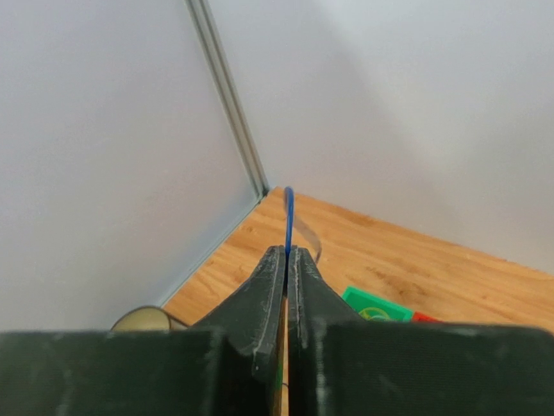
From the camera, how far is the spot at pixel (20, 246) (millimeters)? Roughly 688 millimetres.
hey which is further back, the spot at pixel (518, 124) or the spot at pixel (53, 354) The spot at pixel (518, 124) is more distant.
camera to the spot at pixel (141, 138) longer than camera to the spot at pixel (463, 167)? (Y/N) Y.
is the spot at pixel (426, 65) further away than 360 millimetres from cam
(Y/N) Y.
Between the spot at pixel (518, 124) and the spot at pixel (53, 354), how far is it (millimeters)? Looks like 672 millimetres.
